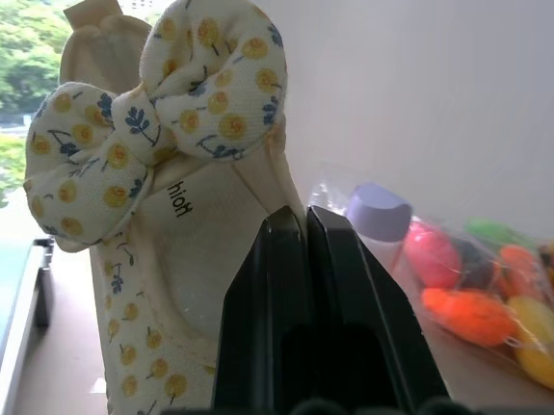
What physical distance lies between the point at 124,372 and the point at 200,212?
51mm

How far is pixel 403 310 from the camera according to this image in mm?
65

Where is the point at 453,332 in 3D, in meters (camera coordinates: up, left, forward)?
(-0.129, -0.181, 0.394)

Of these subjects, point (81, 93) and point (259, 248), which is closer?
point (259, 248)

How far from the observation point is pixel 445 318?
0.38m

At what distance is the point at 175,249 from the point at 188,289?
0.01 metres

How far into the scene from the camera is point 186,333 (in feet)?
0.35

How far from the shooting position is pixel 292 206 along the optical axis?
0.10m

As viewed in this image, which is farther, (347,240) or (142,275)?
(142,275)

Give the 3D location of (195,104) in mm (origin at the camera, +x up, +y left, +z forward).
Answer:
(26, 21, 95)

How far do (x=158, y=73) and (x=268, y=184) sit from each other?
0.04m

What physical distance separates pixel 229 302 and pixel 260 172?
0.04 m

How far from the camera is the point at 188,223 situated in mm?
117

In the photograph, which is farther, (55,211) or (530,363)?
(530,363)

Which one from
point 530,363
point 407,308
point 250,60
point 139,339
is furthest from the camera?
point 530,363

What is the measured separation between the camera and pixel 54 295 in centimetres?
37.1

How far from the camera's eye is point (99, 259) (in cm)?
12.5

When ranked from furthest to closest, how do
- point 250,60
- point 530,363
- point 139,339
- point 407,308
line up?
point 530,363 > point 139,339 > point 250,60 > point 407,308

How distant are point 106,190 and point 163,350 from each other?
0.05 m

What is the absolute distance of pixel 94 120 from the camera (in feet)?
0.39

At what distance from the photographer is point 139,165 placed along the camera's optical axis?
0.11 meters

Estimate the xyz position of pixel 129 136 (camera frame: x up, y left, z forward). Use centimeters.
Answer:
(2.1, 4.3, 11.0)
